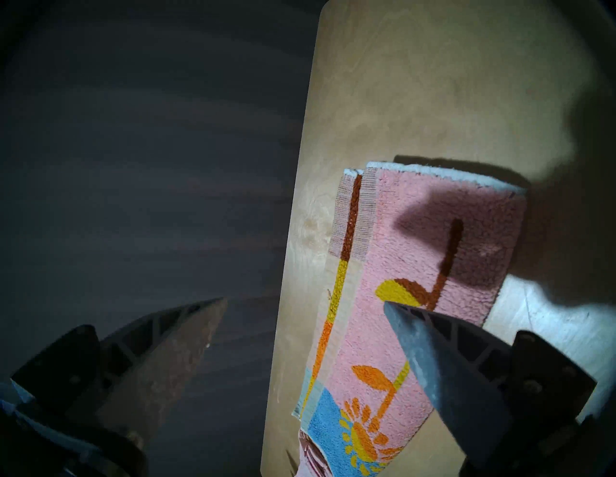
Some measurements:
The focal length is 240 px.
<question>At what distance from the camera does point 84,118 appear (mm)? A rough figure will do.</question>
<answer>527</answer>
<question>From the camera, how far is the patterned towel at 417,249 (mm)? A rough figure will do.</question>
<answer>168</answer>
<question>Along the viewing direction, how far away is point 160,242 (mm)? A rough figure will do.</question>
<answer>775</answer>
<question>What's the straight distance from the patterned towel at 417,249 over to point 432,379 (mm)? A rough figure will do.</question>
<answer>113</answer>
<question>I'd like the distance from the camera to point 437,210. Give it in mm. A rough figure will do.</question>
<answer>145</answer>
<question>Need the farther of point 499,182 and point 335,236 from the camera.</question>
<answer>point 335,236</answer>
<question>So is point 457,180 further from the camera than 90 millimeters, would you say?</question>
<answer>Yes.</answer>
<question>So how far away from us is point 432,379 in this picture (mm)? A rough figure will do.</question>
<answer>69</answer>
